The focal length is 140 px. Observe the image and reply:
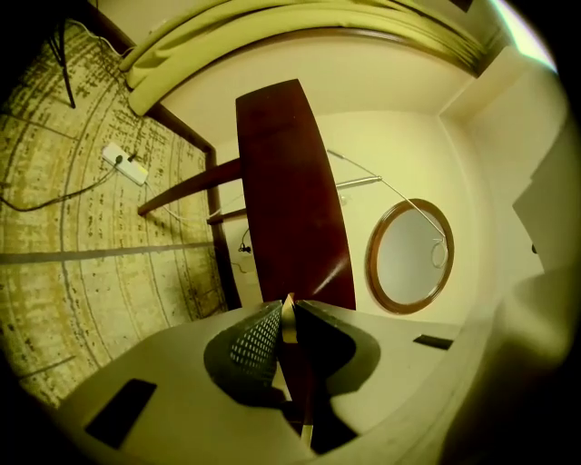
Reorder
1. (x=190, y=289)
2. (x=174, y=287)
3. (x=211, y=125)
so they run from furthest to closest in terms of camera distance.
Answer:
(x=211, y=125)
(x=190, y=289)
(x=174, y=287)

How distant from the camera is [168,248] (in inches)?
22.31

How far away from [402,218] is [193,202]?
4.513 ft

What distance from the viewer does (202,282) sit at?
746 millimetres

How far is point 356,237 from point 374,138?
0.730 metres

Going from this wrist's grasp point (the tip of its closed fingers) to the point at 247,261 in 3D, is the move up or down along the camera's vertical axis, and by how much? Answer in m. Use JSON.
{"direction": "down", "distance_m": 0.154}

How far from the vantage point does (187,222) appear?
724 mm

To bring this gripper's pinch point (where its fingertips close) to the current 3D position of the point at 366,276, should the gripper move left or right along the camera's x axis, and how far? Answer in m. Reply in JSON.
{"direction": "right", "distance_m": 0.488}

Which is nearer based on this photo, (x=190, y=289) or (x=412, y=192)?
(x=190, y=289)

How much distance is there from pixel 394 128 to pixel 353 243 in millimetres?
962

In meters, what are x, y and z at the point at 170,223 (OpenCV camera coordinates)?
(-0.625, -0.034, 0.602)

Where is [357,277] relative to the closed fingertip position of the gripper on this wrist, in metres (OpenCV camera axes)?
(0.428, 0.243, 0.671)

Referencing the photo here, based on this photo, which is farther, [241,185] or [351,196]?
[241,185]

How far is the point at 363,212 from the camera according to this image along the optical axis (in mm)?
787

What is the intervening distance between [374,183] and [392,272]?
590 mm

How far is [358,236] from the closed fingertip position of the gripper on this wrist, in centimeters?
80.2

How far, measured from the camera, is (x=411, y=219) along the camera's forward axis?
730 mm

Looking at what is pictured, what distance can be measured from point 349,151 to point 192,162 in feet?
3.631

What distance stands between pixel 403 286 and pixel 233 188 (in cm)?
136.5

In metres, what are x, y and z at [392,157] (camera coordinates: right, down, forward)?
(0.737, -0.511, 0.759)

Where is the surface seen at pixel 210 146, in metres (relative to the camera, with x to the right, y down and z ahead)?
(-0.630, -0.682, 0.932)

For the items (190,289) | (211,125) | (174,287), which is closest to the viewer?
(174,287)

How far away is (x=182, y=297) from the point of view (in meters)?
0.576

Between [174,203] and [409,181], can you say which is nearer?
[174,203]

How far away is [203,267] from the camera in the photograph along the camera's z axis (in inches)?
30.97

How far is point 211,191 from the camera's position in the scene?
947 millimetres

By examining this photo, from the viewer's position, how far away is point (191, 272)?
68.1cm
